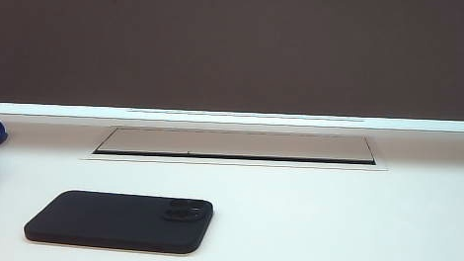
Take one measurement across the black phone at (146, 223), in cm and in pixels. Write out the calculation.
Actual size ≈ 16.5 cm
Edge pixels: (37, 215), (206, 228)
Size in pixels = sqrt((206 - 37)^2 + (228 - 215)^2) = 169 px
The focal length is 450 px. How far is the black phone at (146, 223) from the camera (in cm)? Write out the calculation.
Depth = focal length * actual size / size in pixels = 450 * 16.5 / 169 = 43.9 cm
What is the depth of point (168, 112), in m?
0.710
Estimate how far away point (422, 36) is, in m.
0.660
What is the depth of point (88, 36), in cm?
65.4
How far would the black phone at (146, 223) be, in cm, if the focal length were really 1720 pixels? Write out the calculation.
Depth = focal length * actual size / size in pixels = 1720 * 16.5 / 169 = 167.9 cm
